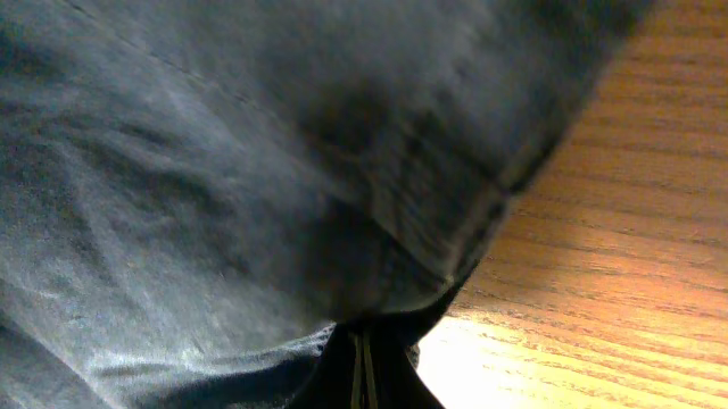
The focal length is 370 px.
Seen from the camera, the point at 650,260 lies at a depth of 0.073 m.
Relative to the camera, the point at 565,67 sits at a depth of 0.060 m.
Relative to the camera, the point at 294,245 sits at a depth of 0.088 m.
